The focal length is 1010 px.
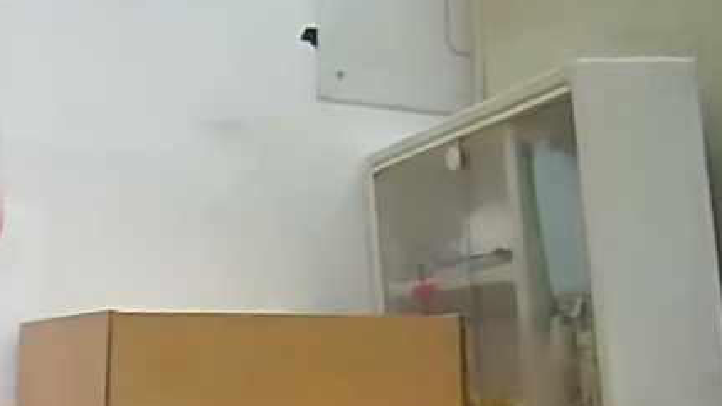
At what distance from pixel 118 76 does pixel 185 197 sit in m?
0.132

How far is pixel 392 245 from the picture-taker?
966 mm

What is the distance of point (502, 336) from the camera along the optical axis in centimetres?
81.4

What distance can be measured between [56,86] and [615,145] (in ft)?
1.692

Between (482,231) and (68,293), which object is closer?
(482,231)

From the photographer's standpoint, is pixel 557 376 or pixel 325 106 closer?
pixel 557 376

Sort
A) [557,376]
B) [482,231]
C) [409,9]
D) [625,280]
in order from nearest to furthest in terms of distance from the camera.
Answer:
1. [625,280]
2. [557,376]
3. [482,231]
4. [409,9]

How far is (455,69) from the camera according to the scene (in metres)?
1.084

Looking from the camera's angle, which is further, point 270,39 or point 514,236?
point 270,39

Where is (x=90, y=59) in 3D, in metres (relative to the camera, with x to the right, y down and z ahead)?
(-0.253, -0.134, 0.943)

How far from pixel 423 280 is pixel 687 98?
286mm

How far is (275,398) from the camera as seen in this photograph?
2.343ft

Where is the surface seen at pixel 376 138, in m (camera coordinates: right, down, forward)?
(0.015, -0.062, 0.989)

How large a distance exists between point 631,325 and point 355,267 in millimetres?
354

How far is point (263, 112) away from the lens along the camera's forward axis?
0.989 m

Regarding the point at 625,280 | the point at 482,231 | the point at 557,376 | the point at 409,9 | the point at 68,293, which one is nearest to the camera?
the point at 625,280

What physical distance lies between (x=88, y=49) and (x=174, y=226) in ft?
0.607

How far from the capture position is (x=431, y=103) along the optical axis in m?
1.029

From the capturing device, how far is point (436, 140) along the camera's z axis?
87.8 cm

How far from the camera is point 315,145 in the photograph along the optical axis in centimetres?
99.0

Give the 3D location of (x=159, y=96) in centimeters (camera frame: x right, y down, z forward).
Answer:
(-19.5, -10.2, 97.4)

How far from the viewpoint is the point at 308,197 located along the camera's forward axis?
989 millimetres

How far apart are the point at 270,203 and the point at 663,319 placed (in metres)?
0.430
